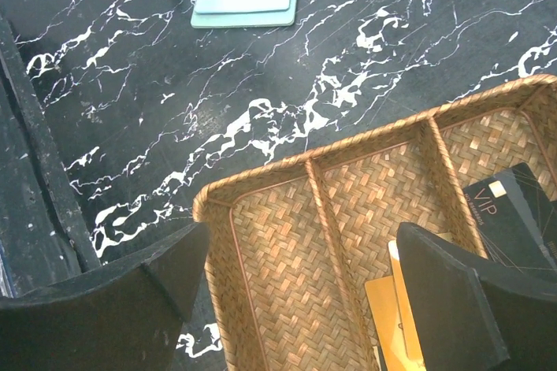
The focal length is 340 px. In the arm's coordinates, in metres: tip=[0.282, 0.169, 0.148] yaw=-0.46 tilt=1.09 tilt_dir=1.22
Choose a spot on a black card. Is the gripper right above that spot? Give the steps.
Black card: pixel (532, 240)
Spot straight below the gripper: (326, 239)
Gap right in the image: about 0.147 m
Gap up in the image: about -0.003 m
Image right, in the arm's axes = (cos(yaw), sin(yaw)) = (cos(-0.46), sin(-0.46)) = (0.896, -0.444)
Image up, in the arm's axes = (-sin(yaw), cos(yaw)) = (0.444, 0.896)
Move = gap right * image right + gap up * image up = 0.147 * (0.896, -0.444) + (-0.003) * (0.444, 0.896) = (0.130, -0.068) m
Goal = tip + move = (0.282, 0.169) + (0.130, -0.068) = (0.412, 0.101) m
Distance to move = sqrt(0.130^2 + (-0.068)^2) = 0.147 m
Lined up (within 0.02 m)? 0.147 >= 0.02, so no
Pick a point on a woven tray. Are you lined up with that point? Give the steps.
Woven tray: pixel (304, 215)
Spot straight below the gripper: (326, 239)
Gap right in the image: about -0.018 m
Gap up in the image: about 0.020 m
Image right, in the arm's axes = (cos(yaw), sin(yaw)) = (cos(-0.46), sin(-0.46)) = (0.896, -0.444)
Image up, in the arm's axes = (-sin(yaw), cos(yaw)) = (0.444, 0.896)
Move = gap right * image right + gap up * image up = -0.018 * (0.896, -0.444) + 0.020 * (0.444, 0.896) = (-0.007, 0.026) m
Goal = tip + move = (0.282, 0.169) + (-0.007, 0.026) = (0.275, 0.195) m
Distance to move = sqrt((-0.007)^2 + 0.026^2) = 0.027 m
Lined up (within 0.02 m)? 0.027 >= 0.02, so no
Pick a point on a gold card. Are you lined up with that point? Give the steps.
Gold card: pixel (380, 290)
Spot straight below the gripper: (326, 239)
Gap right in the image: about 0.041 m
Gap up in the image: about -0.038 m
Image right, in the arm's axes = (cos(yaw), sin(yaw)) = (cos(-0.46), sin(-0.46)) = (0.896, -0.444)
Image up, in the arm's axes = (-sin(yaw), cos(yaw)) = (0.444, 0.896)
Move = gap right * image right + gap up * image up = 0.041 * (0.896, -0.444) + (-0.038) * (0.444, 0.896) = (0.020, -0.052) m
Goal = tip + move = (0.282, 0.169) + (0.020, -0.052) = (0.302, 0.117) m
Distance to move = sqrt(0.020^2 + (-0.052)^2) = 0.056 m
Lined up (within 0.02 m)? 0.056 >= 0.02, so no
